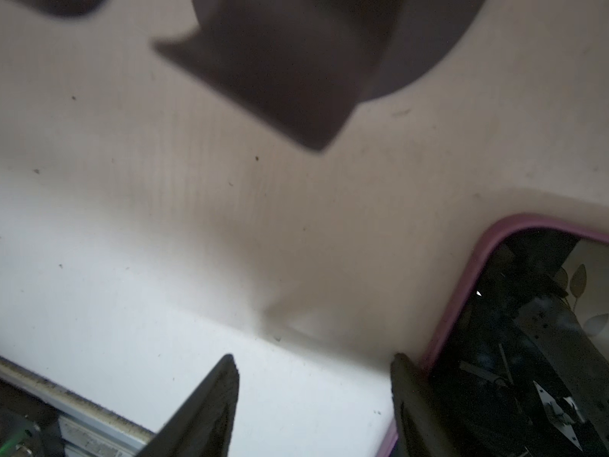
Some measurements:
**Which is closer to where the photo was taken from, the point at x=94, y=173 or the pink-cased phone at x=554, y=347?
A. the point at x=94, y=173
B. the pink-cased phone at x=554, y=347**
B.

**Which is closer to where the photo was taken from, the point at x=47, y=87 or the point at x=463, y=209?
A. the point at x=47, y=87
B. the point at x=463, y=209**
B.

**Which is closer to where the photo was taken from, the point at x=188, y=56 or the point at x=118, y=438?
A. the point at x=188, y=56
B. the point at x=118, y=438**
A.

**Need depth of the point at x=94, y=39 from the camera.
A. 9 cm
B. 4 cm**
A.

